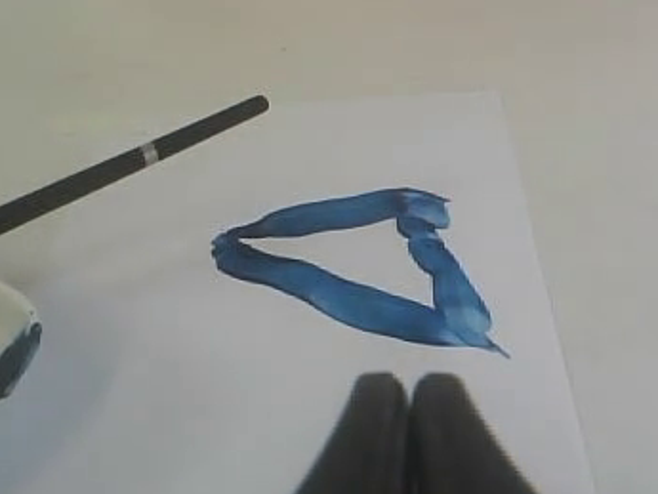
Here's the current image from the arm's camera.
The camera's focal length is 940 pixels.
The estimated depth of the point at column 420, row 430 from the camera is 10.1 centimeters.
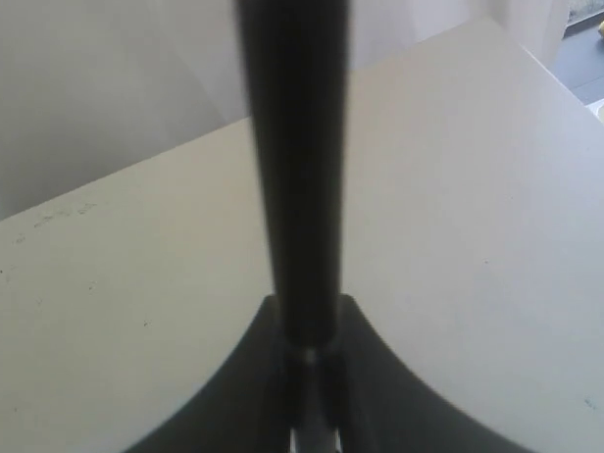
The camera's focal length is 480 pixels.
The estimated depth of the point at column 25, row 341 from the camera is 41.3 centimeters.
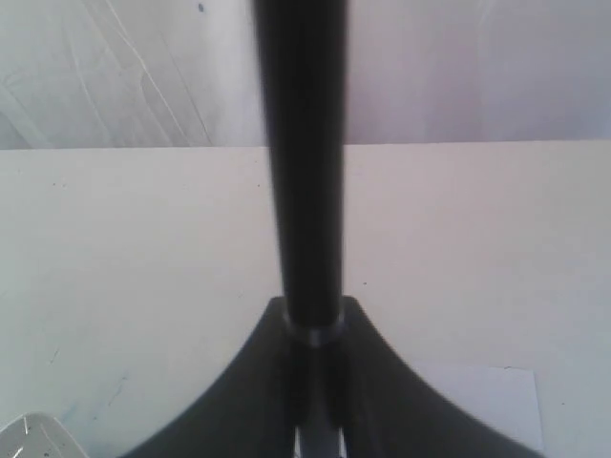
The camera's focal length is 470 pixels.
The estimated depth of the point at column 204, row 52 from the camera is 62.7 centimeters.
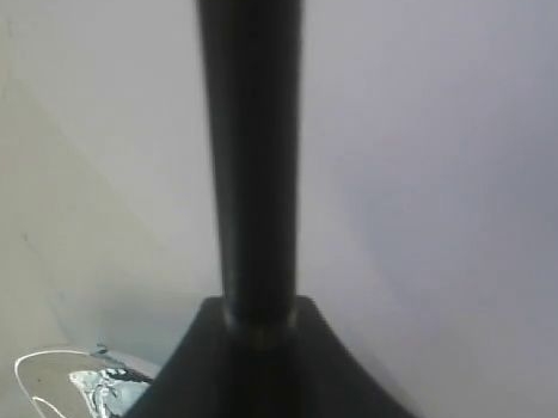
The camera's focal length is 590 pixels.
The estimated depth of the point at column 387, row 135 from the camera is 11.5 centimeters.
